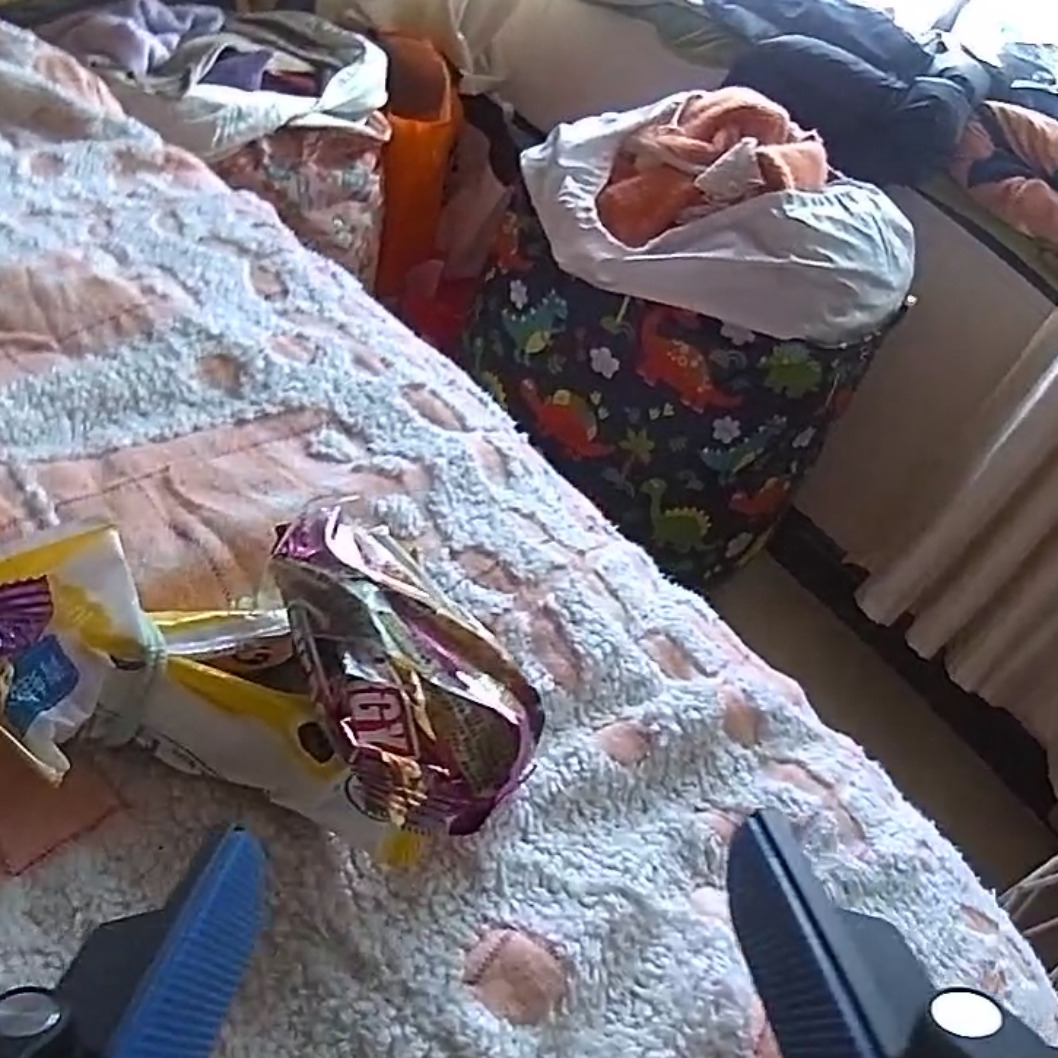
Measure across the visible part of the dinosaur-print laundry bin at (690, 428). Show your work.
Real size ≈ 49.6 cm
Opposite edges: (466, 325), (819, 449)
Size in pixels = sqrt((819 - 466)^2 + (449 - 325)^2) = 374 px
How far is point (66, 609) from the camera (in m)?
0.148
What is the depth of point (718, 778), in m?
0.258
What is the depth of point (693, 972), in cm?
19.8
